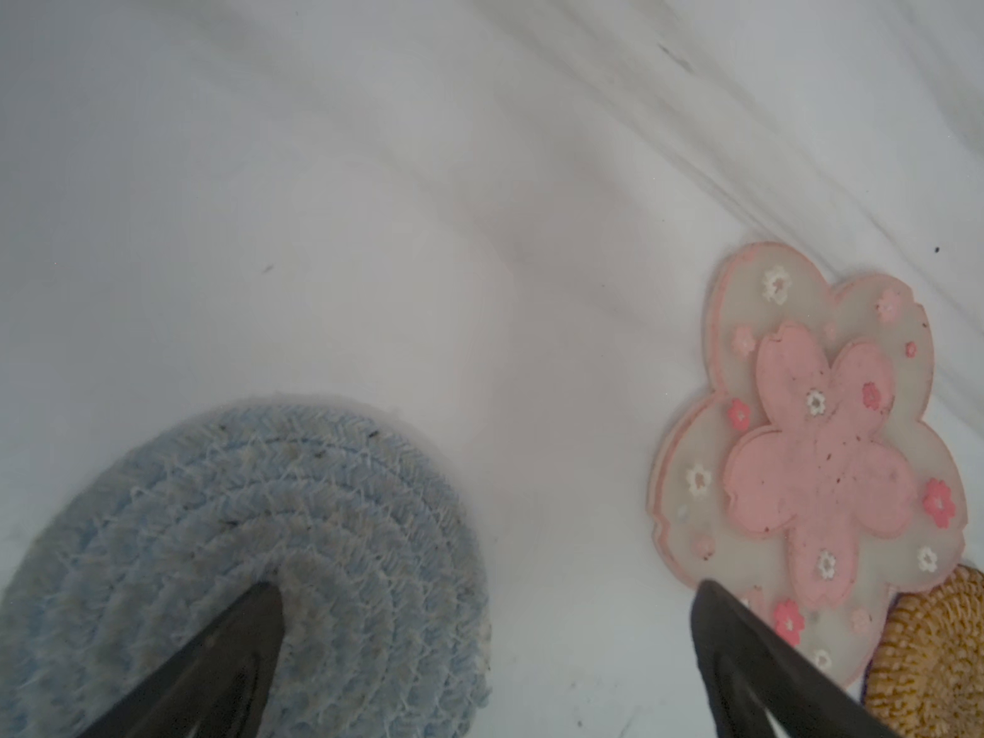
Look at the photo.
Compared with the fingertips, the translucent pink flower-shaped coaster at (806,492) sits off to the side by 121 mm right.
The off-center distance of the rattan coaster at (949,683) from the gripper centerline is 192 mm right.
Relative to the camera, the translucent pink flower-shaped coaster at (806,492) sits at a depth of 159 mm.
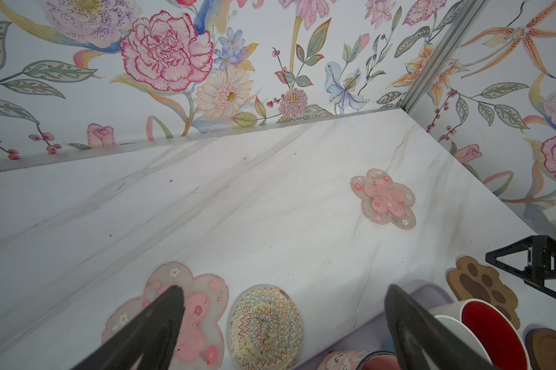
Compared with the fingertips, the woven round coaster at (265,328) sits off to the side by 24 mm left.
Relative to the camera, the woven round coaster at (265,328) sits at a depth of 296 mm.
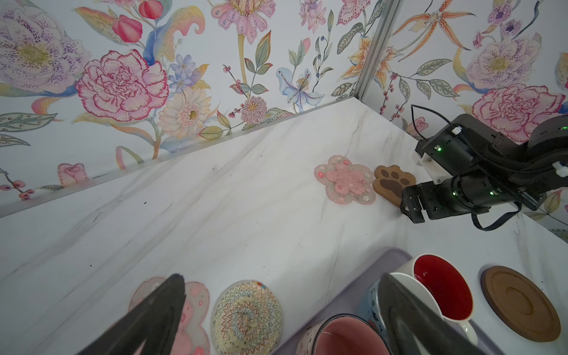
Compared with the fingertips, the pink flower coaster at (348,179) sits off to the side by 175 mm right.
Relative to the camera, the woven round coaster at (247,309) sits at a depth of 315 mm.
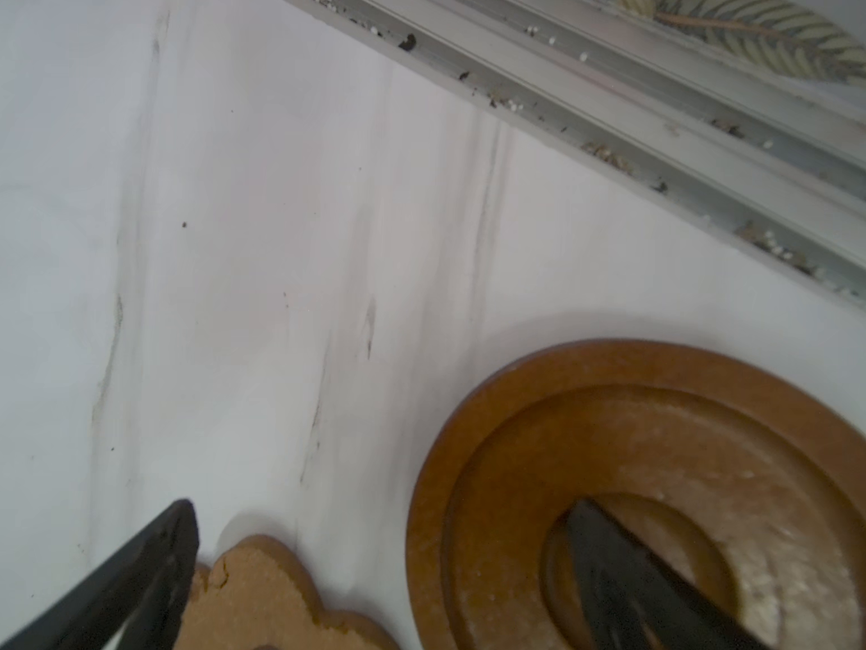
Compared with the fingertips, the brown disc sits off to the side by 80 mm right.
Relative to the camera, the brown disc sits at a depth of 84 mm.
